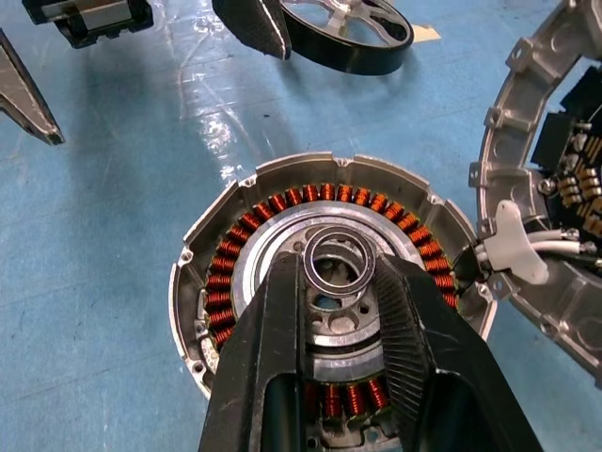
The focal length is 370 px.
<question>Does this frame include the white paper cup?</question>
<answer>Nope</answer>
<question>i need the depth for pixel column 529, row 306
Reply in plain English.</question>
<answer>Estimated at 10 centimeters.</answer>
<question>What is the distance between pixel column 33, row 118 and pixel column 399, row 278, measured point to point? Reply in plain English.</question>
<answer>10 centimeters or so.</answer>
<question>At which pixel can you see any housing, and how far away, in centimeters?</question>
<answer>column 324, row 282, 10 centimeters</answer>
